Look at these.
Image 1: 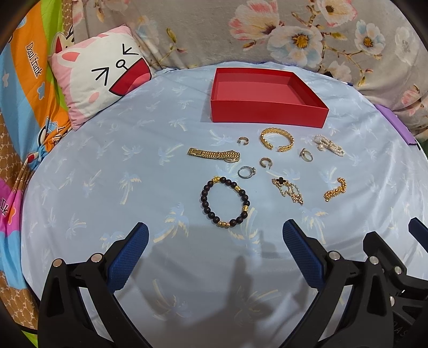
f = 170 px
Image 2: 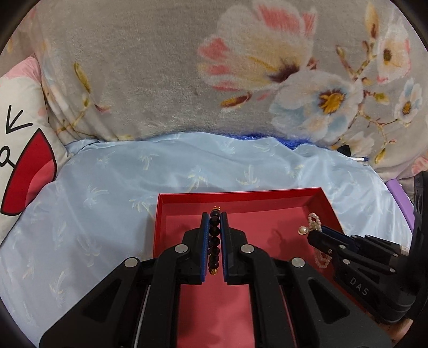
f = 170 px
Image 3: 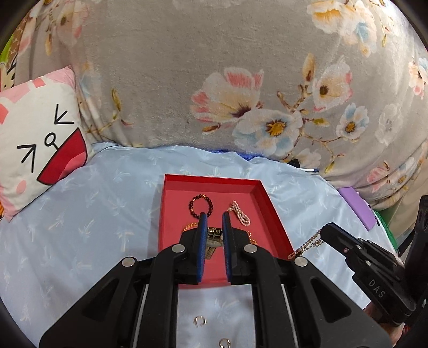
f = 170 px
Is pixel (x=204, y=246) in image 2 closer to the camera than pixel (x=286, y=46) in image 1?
yes
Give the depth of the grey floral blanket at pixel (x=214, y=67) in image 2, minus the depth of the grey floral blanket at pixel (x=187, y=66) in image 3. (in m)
-0.115 m
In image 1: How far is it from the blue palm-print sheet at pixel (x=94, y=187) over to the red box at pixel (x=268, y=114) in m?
0.340 m
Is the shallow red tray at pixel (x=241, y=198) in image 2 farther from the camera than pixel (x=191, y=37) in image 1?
no
